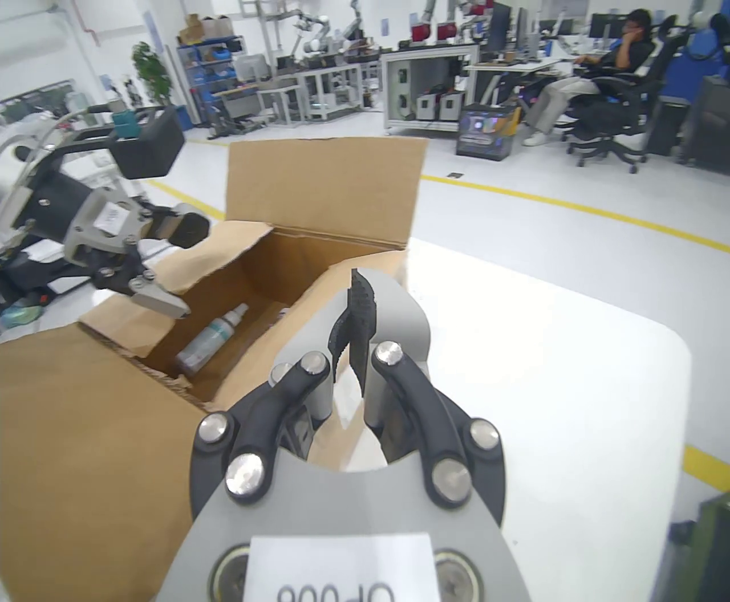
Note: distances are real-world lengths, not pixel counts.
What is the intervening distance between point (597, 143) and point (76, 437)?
3.404 m

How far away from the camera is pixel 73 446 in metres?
0.157

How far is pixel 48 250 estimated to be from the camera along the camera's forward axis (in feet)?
5.150

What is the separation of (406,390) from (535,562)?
0.960 ft

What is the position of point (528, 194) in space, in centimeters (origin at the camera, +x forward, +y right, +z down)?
(195.3, 129.2, -69.3)

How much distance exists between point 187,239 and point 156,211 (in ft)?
0.169

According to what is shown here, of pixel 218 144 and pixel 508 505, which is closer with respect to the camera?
pixel 508 505

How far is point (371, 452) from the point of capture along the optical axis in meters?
0.302

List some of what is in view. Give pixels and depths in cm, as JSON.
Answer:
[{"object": "small spray bottle", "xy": [211, 339], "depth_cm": 37.1}]

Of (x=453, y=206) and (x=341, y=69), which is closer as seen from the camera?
(x=453, y=206)

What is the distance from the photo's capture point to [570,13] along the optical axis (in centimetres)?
373.6

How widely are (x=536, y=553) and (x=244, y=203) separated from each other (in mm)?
515

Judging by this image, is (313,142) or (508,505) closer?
(508,505)

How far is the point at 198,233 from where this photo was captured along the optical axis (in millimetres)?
323

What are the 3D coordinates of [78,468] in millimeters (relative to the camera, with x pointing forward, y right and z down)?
(147, -161, 107)

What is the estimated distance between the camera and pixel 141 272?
0.785ft

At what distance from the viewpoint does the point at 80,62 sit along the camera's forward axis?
4782mm

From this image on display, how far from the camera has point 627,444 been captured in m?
0.265
